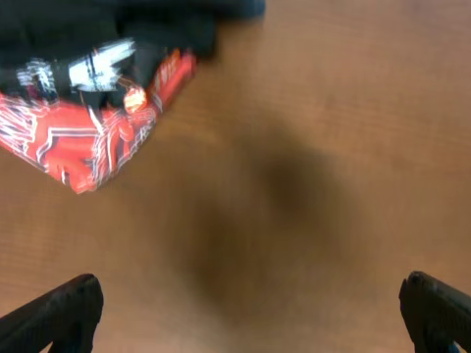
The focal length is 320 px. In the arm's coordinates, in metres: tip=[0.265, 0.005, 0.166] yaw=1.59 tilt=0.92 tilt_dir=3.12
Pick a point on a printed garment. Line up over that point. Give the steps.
Printed garment: pixel (77, 140)
Where the gripper would land: (238, 318)
Offset right in the image ≈ -0.151 m
Offset up in the image ≈ 0.144 m
Image right, in the arm's axes = (cos(yaw), sin(yaw)) = (cos(1.59), sin(1.59)) = (-0.019, 1.000)
Image up, in the arm's axes = (-sin(yaw), cos(yaw)) = (-1.000, -0.019)
Move = offset right × image right + offset up × image up = -0.151 × (-0.019, 1.000) + 0.144 × (-1.000, -0.019) = (-0.141, -0.154) m
Target = tip + move = (0.265, 0.005) + (-0.141, -0.154) = (0.124, -0.149) m
Length of the move = √((-0.141)² + (-0.154)²) = 0.209 m
Lined up to begin with (within 0.02 m)? 0.209 ≥ 0.02, so no
